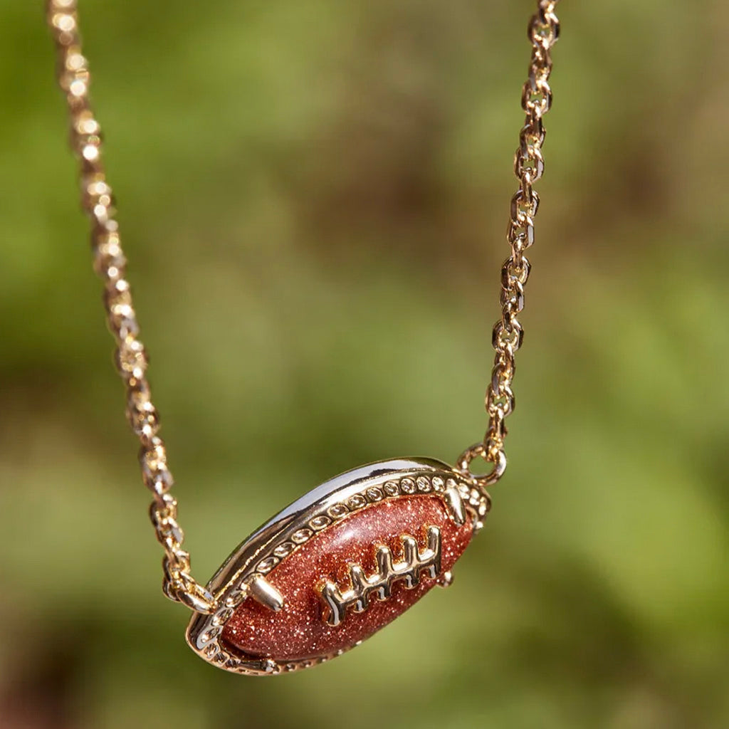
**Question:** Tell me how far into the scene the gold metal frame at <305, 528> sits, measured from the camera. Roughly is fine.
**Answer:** about 58 millimeters

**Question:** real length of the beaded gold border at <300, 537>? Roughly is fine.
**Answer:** about 14 millimeters

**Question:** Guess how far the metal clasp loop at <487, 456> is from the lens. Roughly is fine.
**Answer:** about 66 millimeters

